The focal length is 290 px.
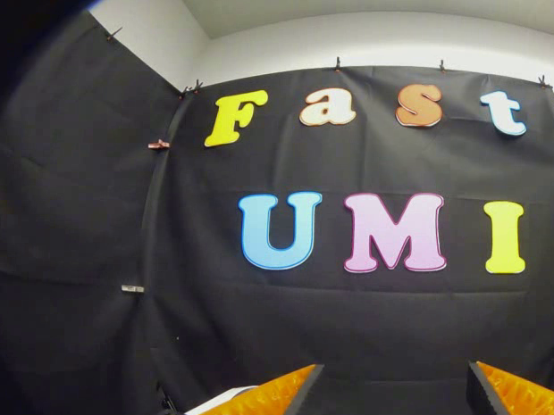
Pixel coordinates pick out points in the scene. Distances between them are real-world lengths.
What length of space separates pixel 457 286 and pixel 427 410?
54.7 centimetres

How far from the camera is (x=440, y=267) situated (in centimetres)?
80.8

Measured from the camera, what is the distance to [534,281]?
66.8 cm

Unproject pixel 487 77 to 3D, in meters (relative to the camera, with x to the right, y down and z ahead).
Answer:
(0.864, -0.761, 0.984)

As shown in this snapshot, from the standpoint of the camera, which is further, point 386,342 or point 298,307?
point 298,307

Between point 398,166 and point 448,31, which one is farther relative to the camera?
point 448,31

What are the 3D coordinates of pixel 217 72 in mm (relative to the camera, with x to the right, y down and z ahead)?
(-444, -896, 1554)

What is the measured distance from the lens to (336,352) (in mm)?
849

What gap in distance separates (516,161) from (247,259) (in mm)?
1107

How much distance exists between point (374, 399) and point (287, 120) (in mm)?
1282

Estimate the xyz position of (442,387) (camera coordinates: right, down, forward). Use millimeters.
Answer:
(495, 702, 684)

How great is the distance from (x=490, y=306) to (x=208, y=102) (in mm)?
1645

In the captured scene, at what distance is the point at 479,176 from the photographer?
86.5 centimetres

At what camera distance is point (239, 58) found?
5.059ft

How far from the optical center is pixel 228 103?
4.546 feet

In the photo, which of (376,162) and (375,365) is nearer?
(375,365)

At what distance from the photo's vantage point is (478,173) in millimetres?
870

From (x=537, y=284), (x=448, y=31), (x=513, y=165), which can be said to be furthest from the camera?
(x=448, y=31)

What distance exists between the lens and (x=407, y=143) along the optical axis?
1.002 meters

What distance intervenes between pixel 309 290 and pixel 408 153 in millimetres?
668

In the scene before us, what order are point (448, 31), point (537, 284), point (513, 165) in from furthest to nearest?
point (448, 31), point (513, 165), point (537, 284)

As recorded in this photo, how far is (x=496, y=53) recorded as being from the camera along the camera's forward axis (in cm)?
103.4

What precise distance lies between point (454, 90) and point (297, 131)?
2.293 ft
